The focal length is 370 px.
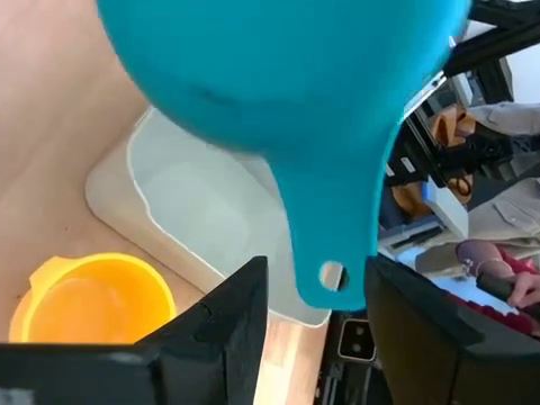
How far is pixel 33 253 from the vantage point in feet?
0.741

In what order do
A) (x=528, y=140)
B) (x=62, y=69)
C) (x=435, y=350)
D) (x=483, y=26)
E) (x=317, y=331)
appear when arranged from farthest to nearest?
(x=528, y=140) → (x=483, y=26) → (x=317, y=331) → (x=62, y=69) → (x=435, y=350)

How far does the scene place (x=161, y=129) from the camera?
30.4cm

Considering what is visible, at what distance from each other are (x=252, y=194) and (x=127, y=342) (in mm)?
174

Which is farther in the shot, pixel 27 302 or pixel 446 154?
pixel 446 154

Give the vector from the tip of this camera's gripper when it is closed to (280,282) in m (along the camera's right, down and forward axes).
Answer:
(-0.003, 0.057, 0.240)

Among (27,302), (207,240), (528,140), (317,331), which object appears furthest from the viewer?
(528,140)

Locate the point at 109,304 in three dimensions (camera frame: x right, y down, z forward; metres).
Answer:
(-0.104, 0.067, 0.239)

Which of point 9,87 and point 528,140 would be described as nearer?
point 9,87

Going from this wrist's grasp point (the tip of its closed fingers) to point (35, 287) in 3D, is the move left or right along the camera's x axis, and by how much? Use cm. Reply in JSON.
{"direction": "left", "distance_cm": 12.8}

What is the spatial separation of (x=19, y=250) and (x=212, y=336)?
0.699 feet

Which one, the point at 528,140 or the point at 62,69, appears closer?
the point at 62,69

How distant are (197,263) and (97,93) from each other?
0.149 m

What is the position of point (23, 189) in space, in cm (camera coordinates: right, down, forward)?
(-15.4, -0.8, 23.0)

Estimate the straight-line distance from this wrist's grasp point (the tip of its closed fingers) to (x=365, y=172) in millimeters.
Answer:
35

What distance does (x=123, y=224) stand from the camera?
0.242 metres

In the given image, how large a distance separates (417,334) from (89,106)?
0.274 m

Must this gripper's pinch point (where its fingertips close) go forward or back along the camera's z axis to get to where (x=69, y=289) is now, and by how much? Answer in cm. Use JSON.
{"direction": "forward", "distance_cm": 11.6}

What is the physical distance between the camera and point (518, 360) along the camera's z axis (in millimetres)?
45

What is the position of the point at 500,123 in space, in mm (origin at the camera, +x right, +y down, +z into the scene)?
(776, -268, 1199)

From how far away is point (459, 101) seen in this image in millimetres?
1356

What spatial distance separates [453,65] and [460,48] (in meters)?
0.025

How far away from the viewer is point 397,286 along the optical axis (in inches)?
3.23

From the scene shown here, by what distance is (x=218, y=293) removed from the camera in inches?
3.13

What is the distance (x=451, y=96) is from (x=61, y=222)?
1.462 m

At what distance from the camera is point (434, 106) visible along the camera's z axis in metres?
1.370

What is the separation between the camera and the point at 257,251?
36.6 centimetres
